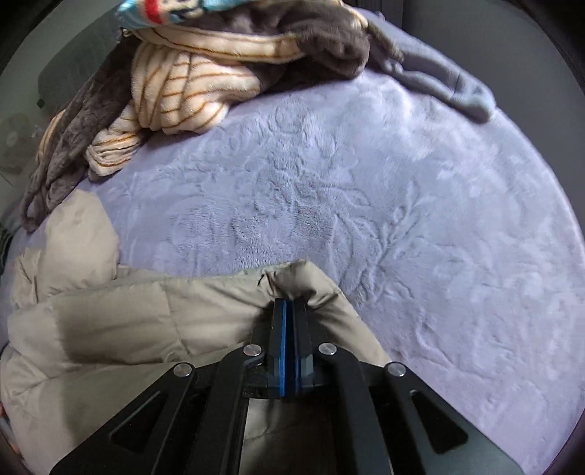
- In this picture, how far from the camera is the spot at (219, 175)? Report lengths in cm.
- 17.0 centimeters
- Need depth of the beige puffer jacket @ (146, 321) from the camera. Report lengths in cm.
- 10.7 centimeters
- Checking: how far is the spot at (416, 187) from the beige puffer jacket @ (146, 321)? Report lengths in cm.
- 19.8 centimeters
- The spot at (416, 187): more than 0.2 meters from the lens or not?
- no
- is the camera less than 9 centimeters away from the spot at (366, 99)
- no
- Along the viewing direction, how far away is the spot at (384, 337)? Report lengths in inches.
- 4.3 inches
